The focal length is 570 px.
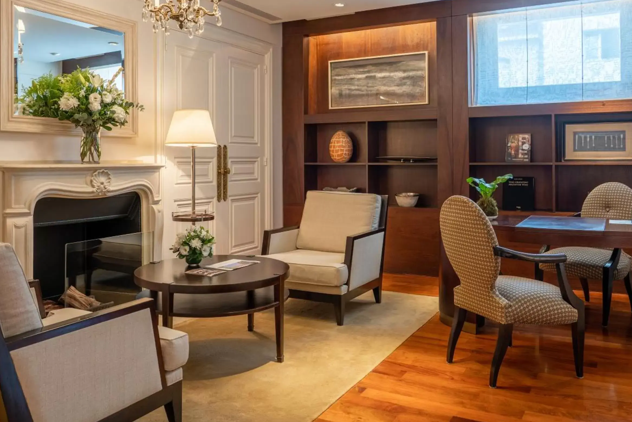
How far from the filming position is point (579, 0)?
16.7 ft

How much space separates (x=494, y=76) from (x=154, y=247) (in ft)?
11.5

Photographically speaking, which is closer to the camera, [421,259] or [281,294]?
[281,294]

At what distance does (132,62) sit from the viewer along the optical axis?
448 centimetres

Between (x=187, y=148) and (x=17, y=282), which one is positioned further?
(x=187, y=148)

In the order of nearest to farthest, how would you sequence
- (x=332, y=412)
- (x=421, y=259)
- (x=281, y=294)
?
(x=332, y=412)
(x=281, y=294)
(x=421, y=259)

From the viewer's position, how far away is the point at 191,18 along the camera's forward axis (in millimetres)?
3477

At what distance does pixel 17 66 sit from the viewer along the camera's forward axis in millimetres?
3653

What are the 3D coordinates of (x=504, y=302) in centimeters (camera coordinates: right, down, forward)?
(94, 45, 290)

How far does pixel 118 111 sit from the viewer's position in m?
3.97

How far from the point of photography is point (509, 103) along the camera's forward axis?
544cm

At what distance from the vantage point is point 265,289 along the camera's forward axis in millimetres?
3611

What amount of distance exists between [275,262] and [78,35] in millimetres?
2192

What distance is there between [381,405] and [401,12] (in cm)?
423

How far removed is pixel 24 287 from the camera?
179cm

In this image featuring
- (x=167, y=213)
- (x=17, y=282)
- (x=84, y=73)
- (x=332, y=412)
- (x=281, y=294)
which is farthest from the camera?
(x=167, y=213)

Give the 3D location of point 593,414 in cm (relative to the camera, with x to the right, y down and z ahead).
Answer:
(122, 89, 260)

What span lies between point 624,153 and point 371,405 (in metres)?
3.74

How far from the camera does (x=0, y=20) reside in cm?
352

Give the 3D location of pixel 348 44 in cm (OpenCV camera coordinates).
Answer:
(36, -185, 636)

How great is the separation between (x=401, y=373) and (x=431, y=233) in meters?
2.88

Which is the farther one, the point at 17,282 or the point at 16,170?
the point at 16,170

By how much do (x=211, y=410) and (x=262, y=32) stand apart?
4.51 m
